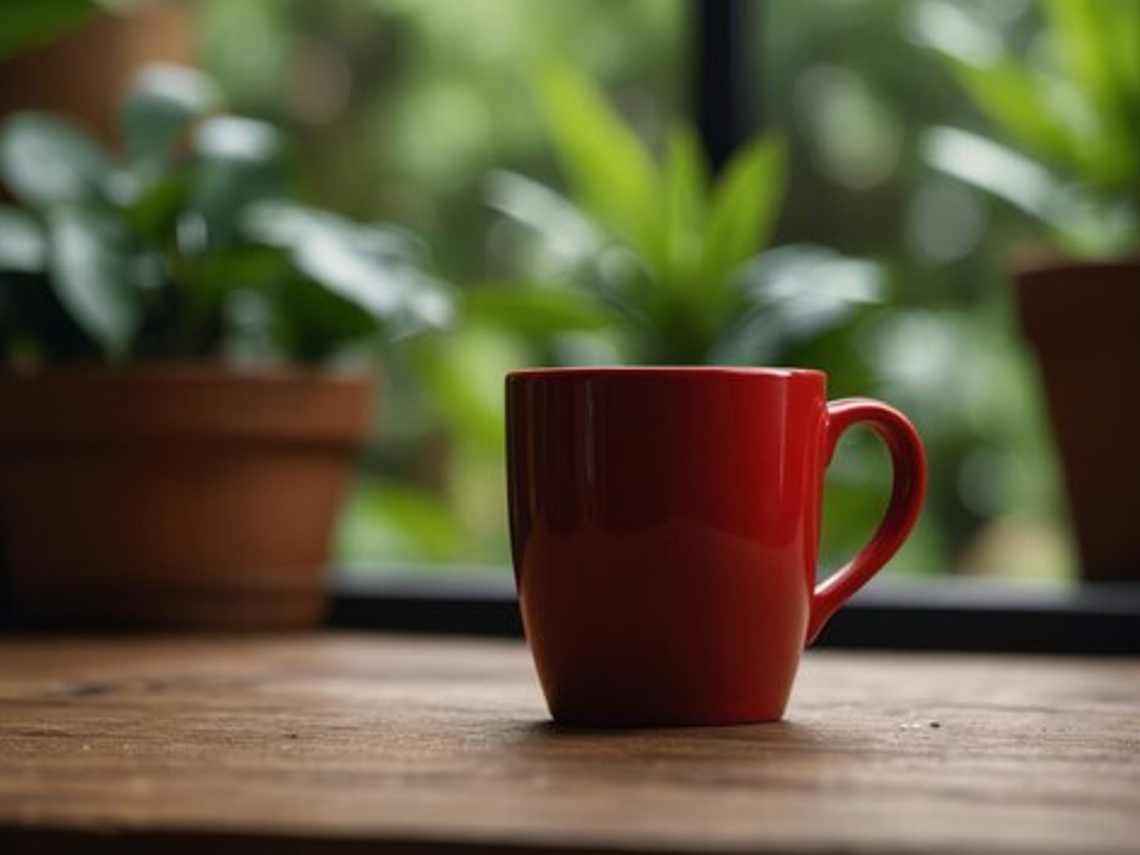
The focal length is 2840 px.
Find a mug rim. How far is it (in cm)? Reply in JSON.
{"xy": [665, 370], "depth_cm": 75.2}
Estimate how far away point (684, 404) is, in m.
0.754
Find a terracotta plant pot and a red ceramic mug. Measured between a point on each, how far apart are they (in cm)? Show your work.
Terracotta plant pot: pixel (172, 491), depth ~ 109.8 cm
Red ceramic mug: pixel (682, 532), depth ~ 75.5 cm
Offset in the image plane ~ 17.4 cm
Depth offset = 109.8 - 75.5 = 34.3 cm
Distance = sqrt(offset in the image plane**2 + depth offset**2) = sqrt(17.4**2 + 34.3**2) = 38.5 cm
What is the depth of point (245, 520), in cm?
110.5
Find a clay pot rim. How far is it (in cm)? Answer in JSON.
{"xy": [170, 406], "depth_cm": 108.6}
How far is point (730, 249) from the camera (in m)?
1.210
